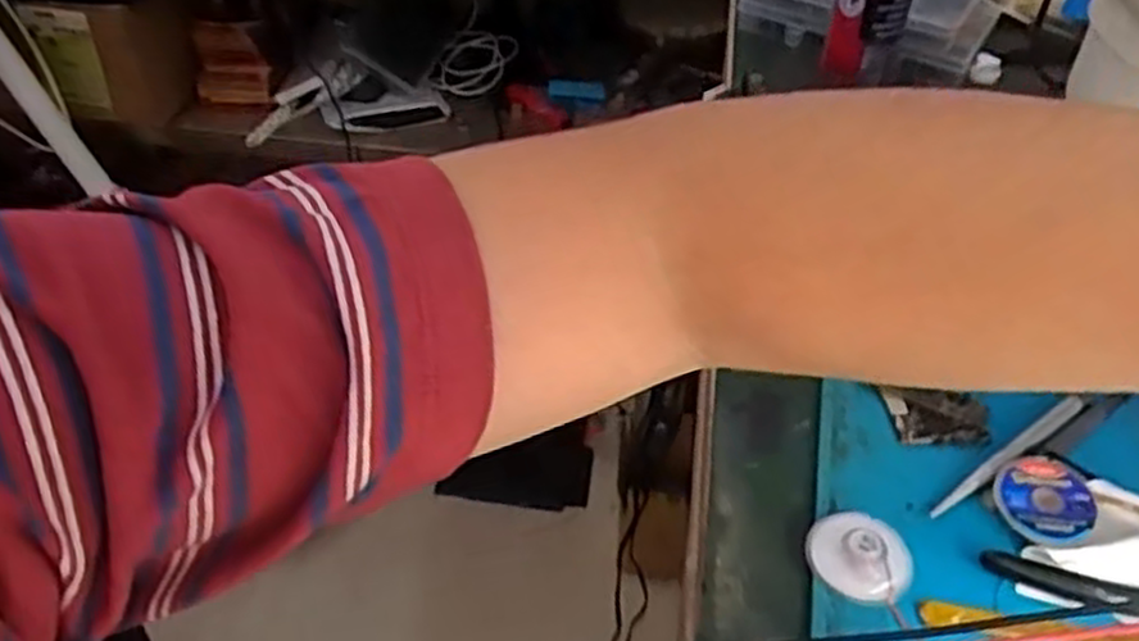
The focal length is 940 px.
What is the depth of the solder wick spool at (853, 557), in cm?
41.2
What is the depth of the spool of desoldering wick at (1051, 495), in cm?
42.5
